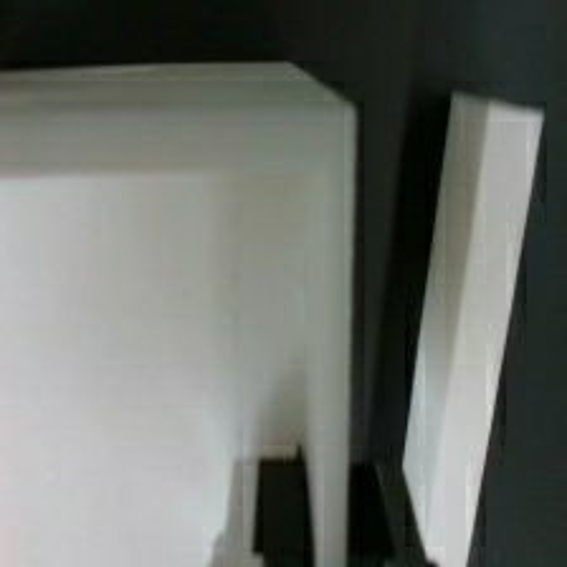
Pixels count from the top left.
How far away does the point at (484, 84) sit from the point where this was shot?
169 millimeters.
What's the camera depth reading for the point at (507, 112)?
142 millimeters.
What is the true 3D distance from the point at (484, 84) to the point at (507, 112)?
30 millimeters.
Estimate how far from the lens the point at (542, 502) is.
208 millimeters.
Quick one: depth of the point at (517, 150)?
144 millimeters.
Depth of the point at (310, 77) from the viewer?
163 millimeters.
